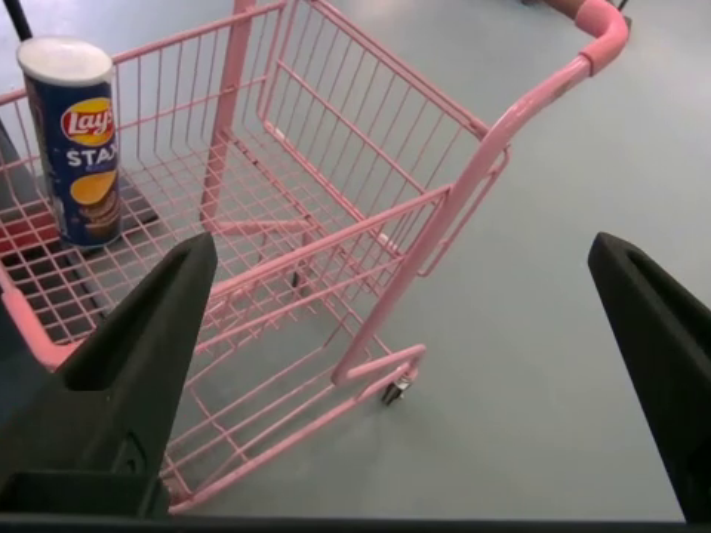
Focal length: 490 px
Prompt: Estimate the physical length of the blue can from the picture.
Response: 0.205 metres

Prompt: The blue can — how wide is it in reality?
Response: 0.065 metres

